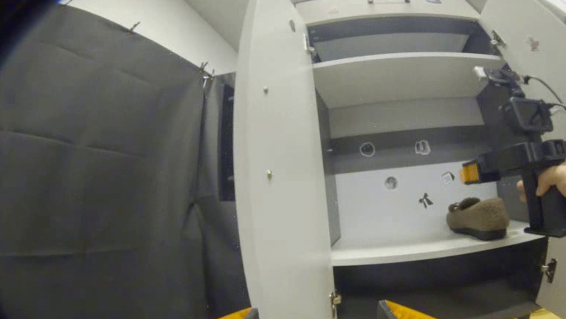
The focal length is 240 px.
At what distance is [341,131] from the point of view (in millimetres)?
737

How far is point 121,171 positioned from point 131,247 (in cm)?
29.5

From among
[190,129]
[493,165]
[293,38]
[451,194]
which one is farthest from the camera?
[190,129]

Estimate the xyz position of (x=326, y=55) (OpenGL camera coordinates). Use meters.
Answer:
(0.124, 0.378, -0.668)

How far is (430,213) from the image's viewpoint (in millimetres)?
587

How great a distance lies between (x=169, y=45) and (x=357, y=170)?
4.586 ft

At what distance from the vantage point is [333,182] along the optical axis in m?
0.669

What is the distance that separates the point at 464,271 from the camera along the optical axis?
1.510 feet

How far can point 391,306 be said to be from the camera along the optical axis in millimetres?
114

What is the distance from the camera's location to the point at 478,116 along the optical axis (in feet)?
1.849

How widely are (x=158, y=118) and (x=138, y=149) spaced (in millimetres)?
192

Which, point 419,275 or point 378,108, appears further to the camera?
point 378,108

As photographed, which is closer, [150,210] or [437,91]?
[437,91]

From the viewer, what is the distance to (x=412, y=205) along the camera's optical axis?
0.614m

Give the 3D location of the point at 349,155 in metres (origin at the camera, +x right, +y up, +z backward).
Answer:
(0.206, 0.017, -0.714)

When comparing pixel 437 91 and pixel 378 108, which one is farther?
pixel 378 108

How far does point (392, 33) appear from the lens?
53.0cm

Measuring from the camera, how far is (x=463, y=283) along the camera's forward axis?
431 mm

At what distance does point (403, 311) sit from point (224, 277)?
3.213ft

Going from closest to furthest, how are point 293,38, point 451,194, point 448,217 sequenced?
1. point 293,38
2. point 448,217
3. point 451,194

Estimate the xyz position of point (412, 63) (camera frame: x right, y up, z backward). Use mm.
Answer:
(292, 274, -458)

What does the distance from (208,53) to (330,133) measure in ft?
4.745

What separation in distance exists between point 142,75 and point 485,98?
4.185ft
